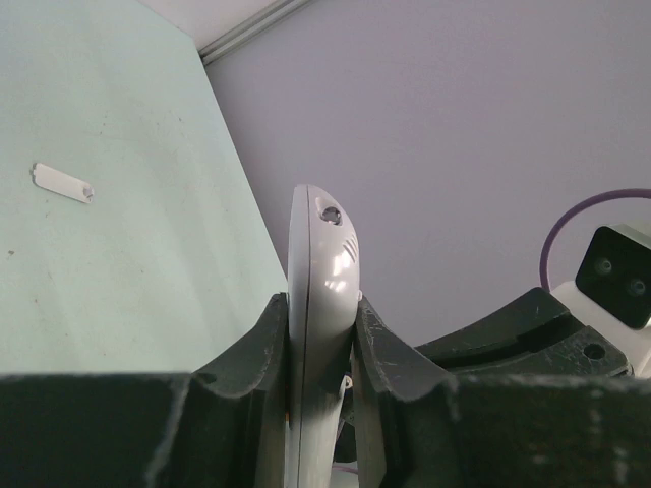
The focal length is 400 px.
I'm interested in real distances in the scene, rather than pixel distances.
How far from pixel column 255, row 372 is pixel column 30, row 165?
43.2 cm
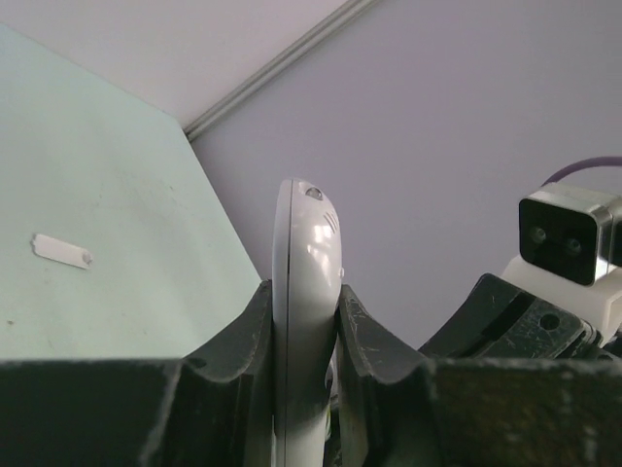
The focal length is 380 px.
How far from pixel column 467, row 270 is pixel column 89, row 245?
67.1 cm
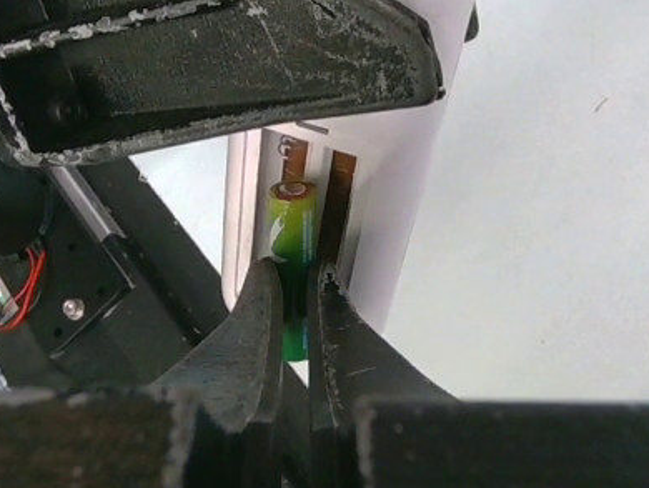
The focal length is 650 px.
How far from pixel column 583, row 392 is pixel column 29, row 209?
35.2 cm
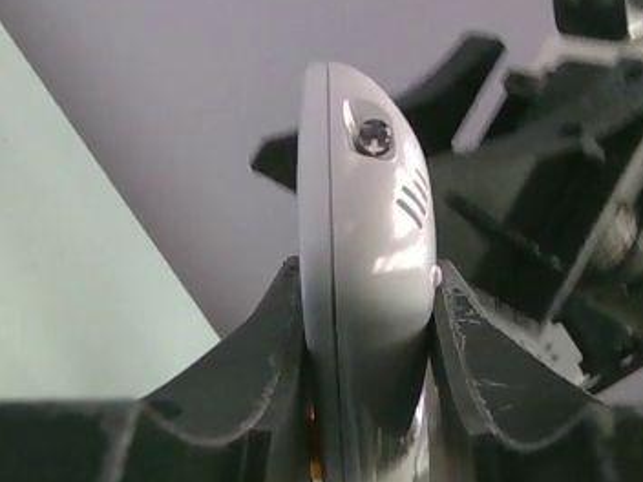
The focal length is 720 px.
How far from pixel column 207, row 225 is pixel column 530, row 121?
62.5 cm
